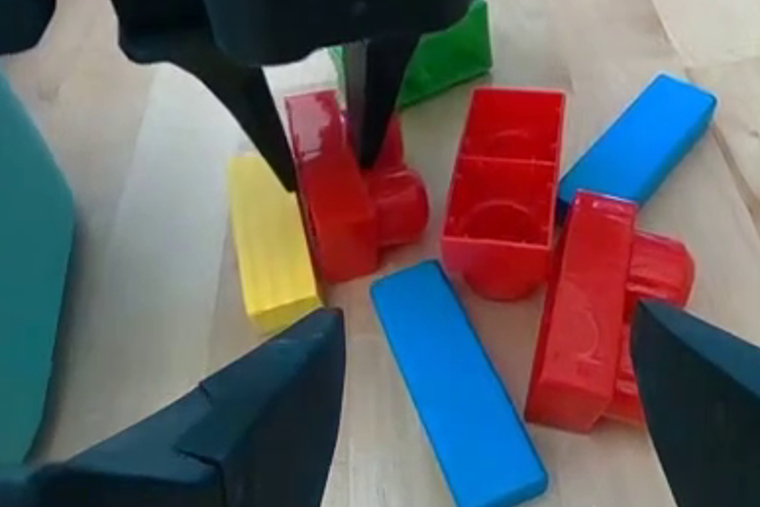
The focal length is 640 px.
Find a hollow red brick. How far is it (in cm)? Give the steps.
Location: (501, 189)
Edge pixels: (493, 298), (510, 89)
Size in the image = √((510 − 493)² + (298 − 89)²) = 210 px
Physical size ≈ 6.9 cm
Depth = focal length × physical size / size in the image = 640 × 6.9 / 210 = 21.0 cm
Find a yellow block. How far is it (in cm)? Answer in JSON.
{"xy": [268, 244], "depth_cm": 21.5}
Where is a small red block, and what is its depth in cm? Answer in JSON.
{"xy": [346, 199], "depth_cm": 20.4}
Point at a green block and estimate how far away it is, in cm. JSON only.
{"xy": [448, 52], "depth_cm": 26.0}
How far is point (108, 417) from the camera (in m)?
0.199
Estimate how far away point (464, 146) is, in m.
0.200
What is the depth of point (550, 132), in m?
0.206
